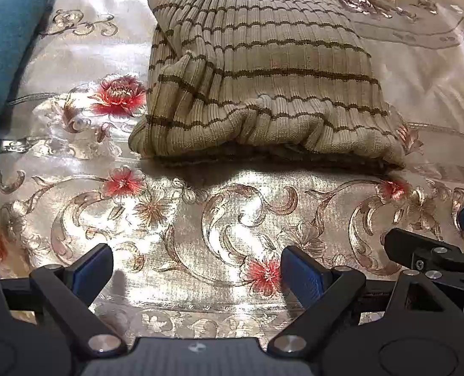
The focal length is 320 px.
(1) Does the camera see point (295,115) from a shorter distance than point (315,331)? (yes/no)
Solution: No
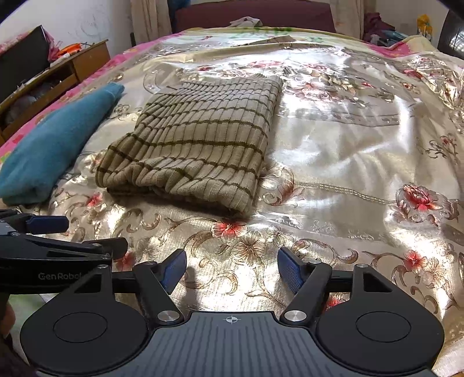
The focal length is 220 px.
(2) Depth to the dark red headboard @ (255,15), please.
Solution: 143.8 cm
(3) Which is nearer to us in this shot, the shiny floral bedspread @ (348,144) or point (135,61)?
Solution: The shiny floral bedspread @ (348,144)
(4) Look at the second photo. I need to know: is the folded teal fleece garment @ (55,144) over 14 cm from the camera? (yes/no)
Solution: Yes
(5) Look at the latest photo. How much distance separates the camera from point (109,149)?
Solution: 21.1 cm
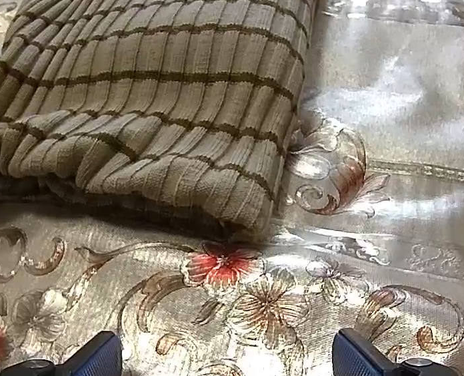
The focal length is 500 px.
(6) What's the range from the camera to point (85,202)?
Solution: 20.9 cm
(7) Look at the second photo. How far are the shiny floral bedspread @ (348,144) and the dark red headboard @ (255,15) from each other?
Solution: 200.2 cm
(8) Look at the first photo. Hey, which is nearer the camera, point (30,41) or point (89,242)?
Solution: Point (89,242)
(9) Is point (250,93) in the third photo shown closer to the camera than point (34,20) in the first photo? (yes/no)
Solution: Yes
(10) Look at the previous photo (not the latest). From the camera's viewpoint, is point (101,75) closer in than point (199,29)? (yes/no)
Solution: Yes
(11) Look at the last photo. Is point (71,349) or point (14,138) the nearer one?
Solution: Point (71,349)
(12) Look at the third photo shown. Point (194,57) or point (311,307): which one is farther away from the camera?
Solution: Point (194,57)
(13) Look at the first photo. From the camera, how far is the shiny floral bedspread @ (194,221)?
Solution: 18.3 cm
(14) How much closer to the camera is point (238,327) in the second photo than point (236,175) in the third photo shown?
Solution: 13.5 cm
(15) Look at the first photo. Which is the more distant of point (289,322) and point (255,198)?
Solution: Point (255,198)
